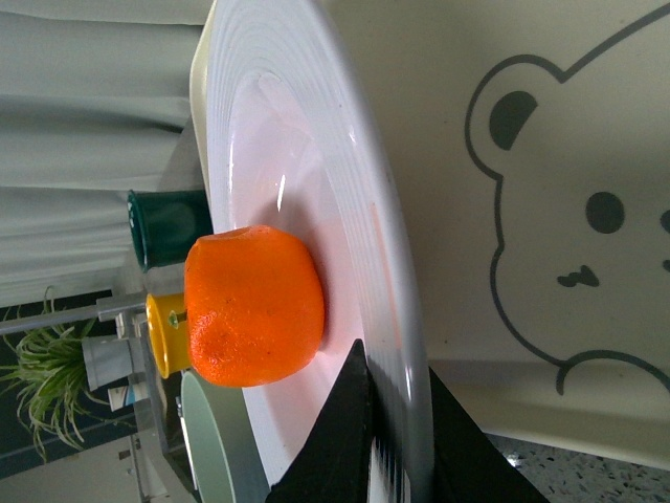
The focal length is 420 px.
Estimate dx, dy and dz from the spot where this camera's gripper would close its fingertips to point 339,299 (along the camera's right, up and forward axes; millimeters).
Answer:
(-6, 6, 64)

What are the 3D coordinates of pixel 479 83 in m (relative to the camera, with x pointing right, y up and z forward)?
(0.044, 0.053, 0.128)

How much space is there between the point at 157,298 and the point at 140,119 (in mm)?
203

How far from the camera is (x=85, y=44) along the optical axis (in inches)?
11.10

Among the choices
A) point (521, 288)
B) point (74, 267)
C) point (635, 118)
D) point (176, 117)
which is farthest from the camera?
point (74, 267)

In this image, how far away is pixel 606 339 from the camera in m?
0.108

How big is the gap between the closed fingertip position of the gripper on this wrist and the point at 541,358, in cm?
6.0

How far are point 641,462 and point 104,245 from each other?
1046 mm

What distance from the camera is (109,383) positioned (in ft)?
4.588

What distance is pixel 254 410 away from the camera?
222 mm

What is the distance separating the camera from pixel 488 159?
0.425ft

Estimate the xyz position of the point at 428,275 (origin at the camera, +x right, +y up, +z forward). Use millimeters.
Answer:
(36, -7, 160)

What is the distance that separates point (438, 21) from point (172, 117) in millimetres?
381

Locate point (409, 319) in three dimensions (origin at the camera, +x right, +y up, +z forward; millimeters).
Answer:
(11, -10, 64)

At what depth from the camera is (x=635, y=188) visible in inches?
3.81

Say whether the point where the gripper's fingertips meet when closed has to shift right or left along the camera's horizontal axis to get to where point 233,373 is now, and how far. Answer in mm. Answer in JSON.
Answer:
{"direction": "left", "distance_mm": 46}

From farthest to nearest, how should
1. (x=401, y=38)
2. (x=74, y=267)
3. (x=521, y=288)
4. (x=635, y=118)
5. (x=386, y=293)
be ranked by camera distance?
(x=74, y=267) > (x=401, y=38) > (x=521, y=288) > (x=635, y=118) > (x=386, y=293)

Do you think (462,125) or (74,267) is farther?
(74,267)

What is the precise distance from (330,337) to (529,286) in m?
0.084

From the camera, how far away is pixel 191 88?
0.350 m

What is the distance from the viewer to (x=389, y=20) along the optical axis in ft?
0.507

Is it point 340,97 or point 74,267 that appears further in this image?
point 74,267

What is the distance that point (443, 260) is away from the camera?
0.501ft

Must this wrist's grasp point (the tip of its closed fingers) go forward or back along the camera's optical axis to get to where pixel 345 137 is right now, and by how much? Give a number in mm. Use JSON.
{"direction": "back", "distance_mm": 29}

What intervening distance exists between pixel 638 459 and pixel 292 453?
134mm

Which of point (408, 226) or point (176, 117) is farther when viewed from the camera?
point (176, 117)

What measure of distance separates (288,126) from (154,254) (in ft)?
0.803
